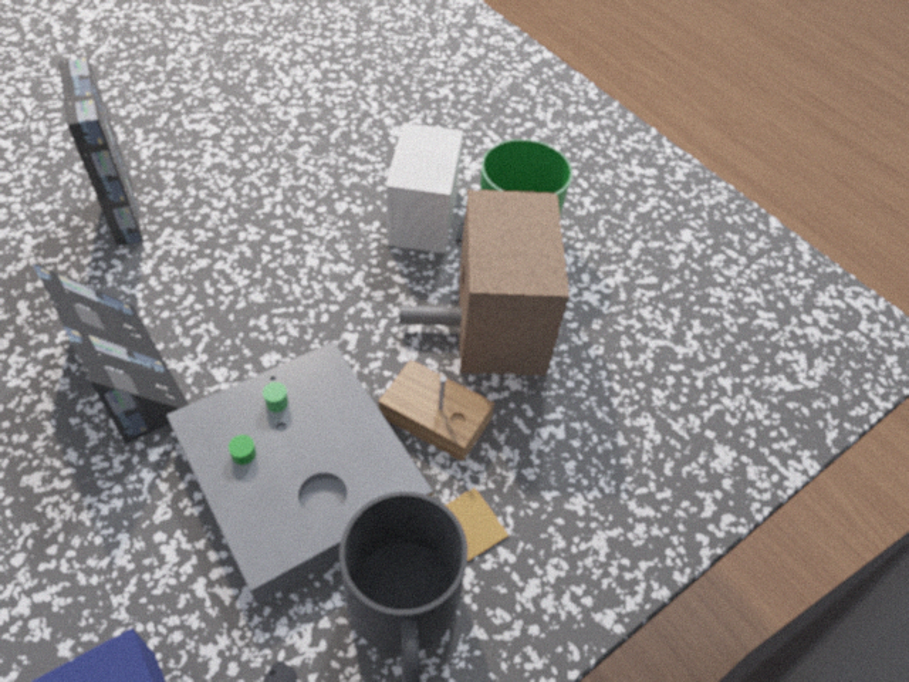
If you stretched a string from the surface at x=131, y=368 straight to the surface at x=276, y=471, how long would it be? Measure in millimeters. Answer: 146 mm
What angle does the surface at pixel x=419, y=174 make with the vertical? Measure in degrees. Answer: 90 degrees
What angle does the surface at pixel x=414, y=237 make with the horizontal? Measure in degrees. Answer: 90 degrees
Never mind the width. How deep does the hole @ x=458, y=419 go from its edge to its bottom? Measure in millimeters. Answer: 4 mm
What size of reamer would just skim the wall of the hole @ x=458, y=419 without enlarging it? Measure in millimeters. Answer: 13 mm
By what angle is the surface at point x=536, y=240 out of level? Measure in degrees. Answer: 0 degrees
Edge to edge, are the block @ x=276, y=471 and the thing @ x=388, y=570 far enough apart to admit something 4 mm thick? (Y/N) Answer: Y
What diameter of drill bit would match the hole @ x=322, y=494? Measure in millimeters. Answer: 36 mm
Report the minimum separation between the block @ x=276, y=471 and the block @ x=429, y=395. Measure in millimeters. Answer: 5 mm
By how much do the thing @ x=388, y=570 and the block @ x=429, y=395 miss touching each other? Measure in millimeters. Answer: 78 mm
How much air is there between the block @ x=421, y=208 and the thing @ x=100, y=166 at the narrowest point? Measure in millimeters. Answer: 237 mm
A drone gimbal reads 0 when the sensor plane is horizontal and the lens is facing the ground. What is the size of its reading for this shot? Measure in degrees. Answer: 37 degrees
